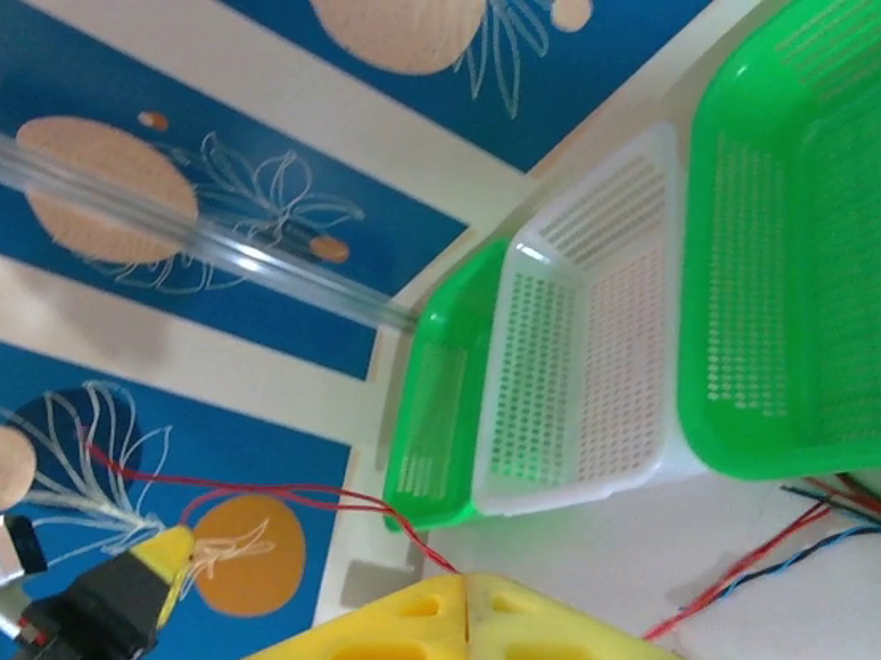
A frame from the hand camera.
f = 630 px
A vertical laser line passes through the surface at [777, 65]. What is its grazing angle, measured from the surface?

9°.

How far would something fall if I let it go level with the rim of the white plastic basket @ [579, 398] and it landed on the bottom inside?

10.0 centimetres.

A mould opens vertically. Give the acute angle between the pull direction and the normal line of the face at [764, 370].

79°.

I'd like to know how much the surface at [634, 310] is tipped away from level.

0°.

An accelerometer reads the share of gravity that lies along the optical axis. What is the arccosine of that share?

69°.

